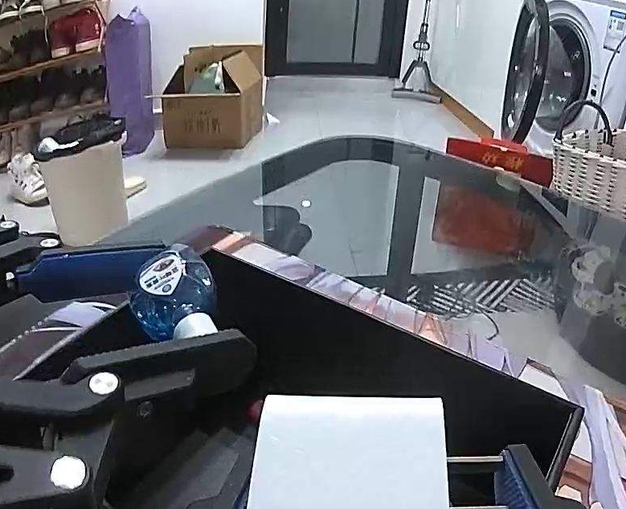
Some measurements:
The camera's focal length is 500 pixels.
the point at column 288, row 67 range from camera (millimeters):
2689
the point at column 351, row 489 range from camera (millimeters):
90
the point at column 275, row 224 range from camera (millimeters):
417
the point at column 108, row 347 range from camera (millimeters):
191
the point at column 22, row 58 range from camera (millimeters):
1672
the point at column 448, row 205 range from camera (millimeters):
458
the point at column 288, row 67 ↔ the point at column 275, row 224 distance (millimeters):
2507
depth reading for the point at column 155, row 281 (millimeters):
163
